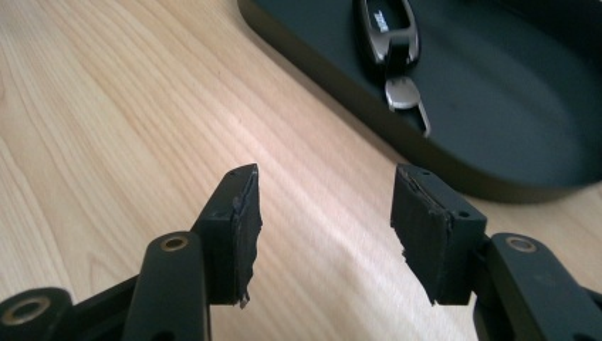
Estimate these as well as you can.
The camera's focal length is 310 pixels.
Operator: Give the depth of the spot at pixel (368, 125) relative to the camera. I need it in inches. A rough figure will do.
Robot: It's 7 inches away.
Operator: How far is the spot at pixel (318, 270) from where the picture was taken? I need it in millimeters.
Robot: Its depth is about 156 millimeters.
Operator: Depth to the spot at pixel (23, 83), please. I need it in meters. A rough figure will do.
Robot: It's about 0.21 meters away.
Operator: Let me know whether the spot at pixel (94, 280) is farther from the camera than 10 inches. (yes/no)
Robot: No
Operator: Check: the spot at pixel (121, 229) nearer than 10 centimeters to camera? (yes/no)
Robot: No
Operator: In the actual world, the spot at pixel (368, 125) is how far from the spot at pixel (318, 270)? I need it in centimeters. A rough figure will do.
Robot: Approximately 9 centimeters.
